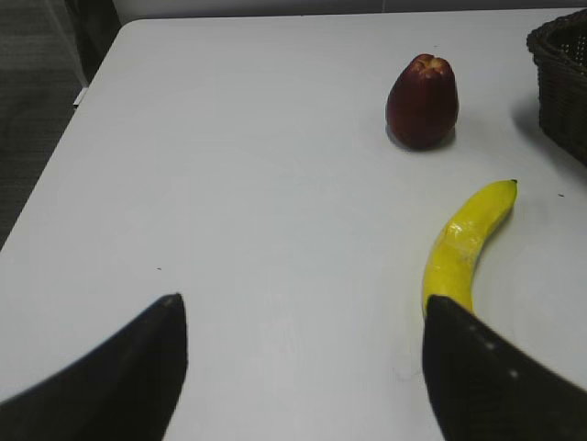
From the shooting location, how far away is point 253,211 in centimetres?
42.5

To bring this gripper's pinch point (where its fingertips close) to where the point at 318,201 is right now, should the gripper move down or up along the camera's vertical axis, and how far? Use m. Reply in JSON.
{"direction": "up", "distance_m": 0.035}

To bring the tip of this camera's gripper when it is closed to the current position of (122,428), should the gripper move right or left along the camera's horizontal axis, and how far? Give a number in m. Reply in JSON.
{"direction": "left", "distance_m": 0.033}

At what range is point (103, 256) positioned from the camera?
1.316ft

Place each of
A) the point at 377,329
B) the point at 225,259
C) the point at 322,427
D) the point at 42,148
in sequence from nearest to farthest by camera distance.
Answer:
1. the point at 322,427
2. the point at 377,329
3. the point at 225,259
4. the point at 42,148

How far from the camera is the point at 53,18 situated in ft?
3.88

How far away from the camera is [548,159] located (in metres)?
0.45

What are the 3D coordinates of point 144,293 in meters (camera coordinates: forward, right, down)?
(0.376, -0.124, 0.073)

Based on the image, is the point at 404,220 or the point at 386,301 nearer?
the point at 386,301

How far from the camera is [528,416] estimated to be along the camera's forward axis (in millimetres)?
69

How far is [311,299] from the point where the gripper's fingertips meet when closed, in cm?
24.7

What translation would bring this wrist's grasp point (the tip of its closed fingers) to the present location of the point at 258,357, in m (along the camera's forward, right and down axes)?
(0.215, -0.029, 0.081)

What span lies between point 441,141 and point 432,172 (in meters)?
0.05

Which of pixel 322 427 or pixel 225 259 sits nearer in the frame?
pixel 322 427

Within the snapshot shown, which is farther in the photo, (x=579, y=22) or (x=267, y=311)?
(x=579, y=22)

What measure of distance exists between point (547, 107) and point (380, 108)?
16.5 centimetres

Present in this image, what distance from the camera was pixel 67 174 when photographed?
471 mm

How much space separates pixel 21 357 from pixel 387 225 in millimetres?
313

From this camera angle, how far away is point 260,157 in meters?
0.47

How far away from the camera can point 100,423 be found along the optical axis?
7.3 cm

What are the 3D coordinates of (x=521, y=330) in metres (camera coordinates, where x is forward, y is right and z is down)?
(0.338, 0.169, 0.092)

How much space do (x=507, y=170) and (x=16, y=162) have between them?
1408mm

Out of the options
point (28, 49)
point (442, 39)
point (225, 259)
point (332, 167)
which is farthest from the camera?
point (28, 49)

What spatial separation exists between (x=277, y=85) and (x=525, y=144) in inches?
11.13

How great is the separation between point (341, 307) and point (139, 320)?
0.27 m

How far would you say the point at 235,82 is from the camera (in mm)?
559

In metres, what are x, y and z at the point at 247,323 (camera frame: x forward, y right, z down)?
(0.354, -0.036, 0.092)
